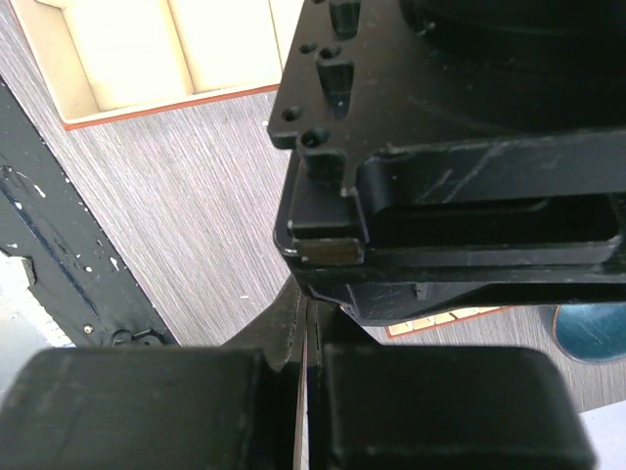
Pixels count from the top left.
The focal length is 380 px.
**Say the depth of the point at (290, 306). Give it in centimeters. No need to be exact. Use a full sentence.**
In this image, the depth of the point at (290, 306) is roughly 10 cm.

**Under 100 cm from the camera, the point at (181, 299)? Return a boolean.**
true

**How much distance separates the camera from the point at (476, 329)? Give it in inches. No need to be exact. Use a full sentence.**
Relative to the camera, the point at (476, 329) sits at a depth of 18 in.

